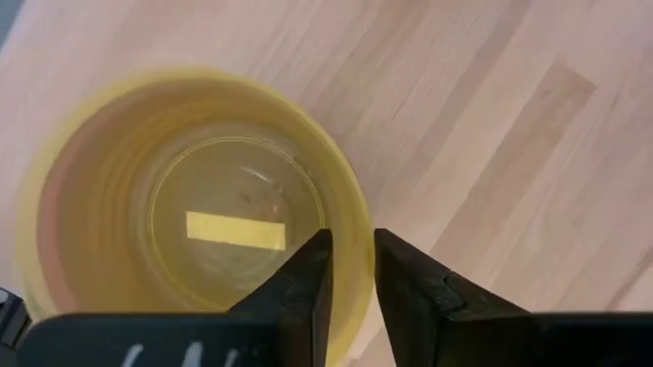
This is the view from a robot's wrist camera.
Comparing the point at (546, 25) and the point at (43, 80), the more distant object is the point at (546, 25).
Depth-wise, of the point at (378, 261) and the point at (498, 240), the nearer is the point at (378, 261).
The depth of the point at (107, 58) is 15.6 centimeters.
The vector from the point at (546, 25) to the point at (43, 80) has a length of 37.5 centimeters.
